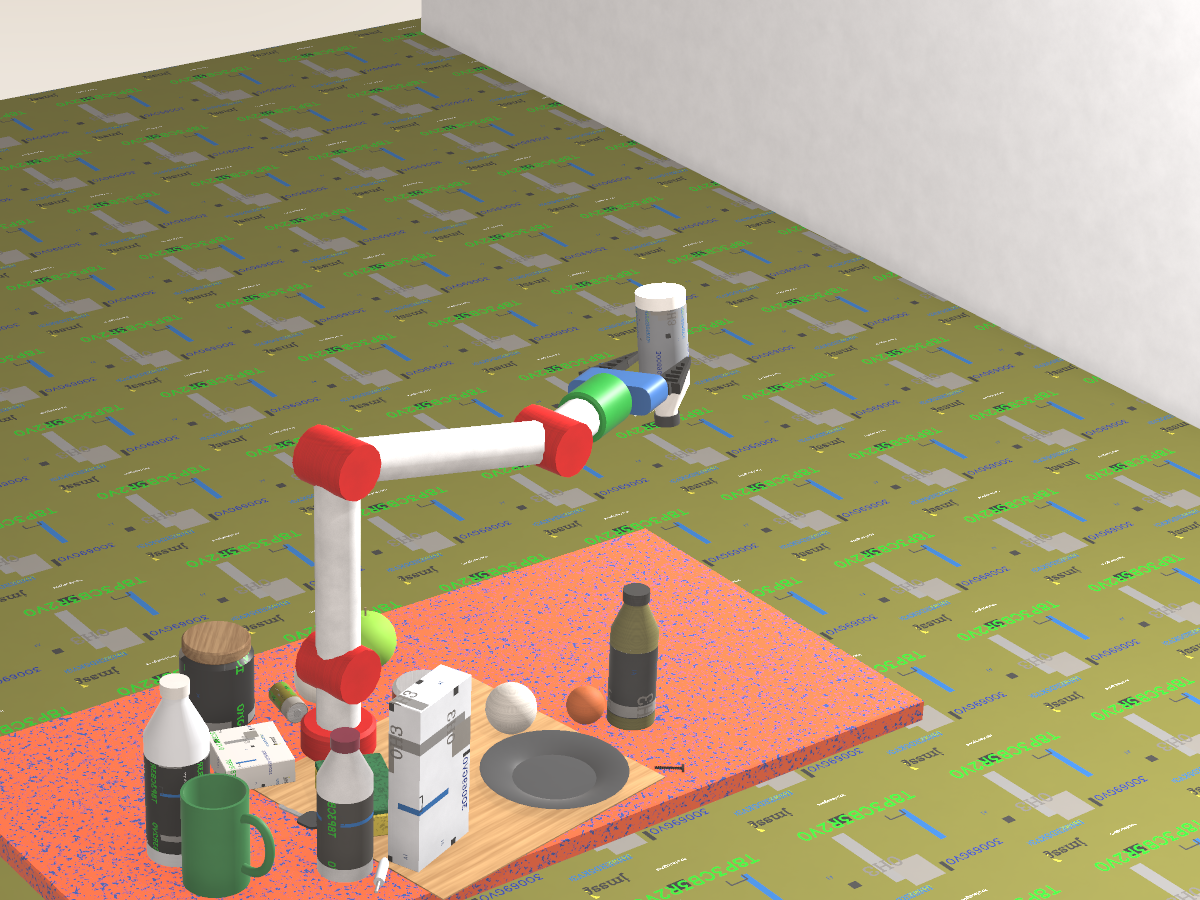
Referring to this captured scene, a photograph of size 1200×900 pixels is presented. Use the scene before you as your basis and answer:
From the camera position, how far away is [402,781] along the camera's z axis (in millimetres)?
3097

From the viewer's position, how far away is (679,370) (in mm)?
3527

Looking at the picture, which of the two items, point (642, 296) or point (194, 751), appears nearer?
point (194, 751)

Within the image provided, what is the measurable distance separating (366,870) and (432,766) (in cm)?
12.9

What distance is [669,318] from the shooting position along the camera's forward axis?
11.616 ft

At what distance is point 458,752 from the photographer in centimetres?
313.9

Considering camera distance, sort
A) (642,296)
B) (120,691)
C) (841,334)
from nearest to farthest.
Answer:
(642,296)
(120,691)
(841,334)

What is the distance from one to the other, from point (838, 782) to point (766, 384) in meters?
1.560

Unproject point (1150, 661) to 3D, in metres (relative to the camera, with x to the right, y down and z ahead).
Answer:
(0.971, 0.373, 5.455)

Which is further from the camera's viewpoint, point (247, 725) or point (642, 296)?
point (642, 296)

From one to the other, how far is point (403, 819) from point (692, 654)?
1.822 feet

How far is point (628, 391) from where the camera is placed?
3.451 metres

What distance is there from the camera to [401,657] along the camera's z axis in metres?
3.529

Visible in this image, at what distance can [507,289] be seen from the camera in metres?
6.866

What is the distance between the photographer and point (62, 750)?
10.899 ft

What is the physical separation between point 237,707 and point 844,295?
3729 millimetres

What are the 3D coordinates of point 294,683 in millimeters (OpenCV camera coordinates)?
(-338, 258, 3420)
